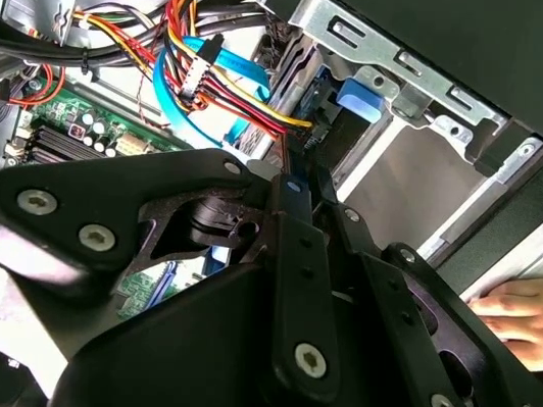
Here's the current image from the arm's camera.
Pixel (442,156) sits 21.4 cm from the camera.
The estimated depth of pixel (387,183) from the camera is 26.8 cm.
Pixel (473,236) sits 15.8 cm from the camera.
Out of pixel (264,247) and pixel (439,243), the one further from the camera is pixel (439,243).
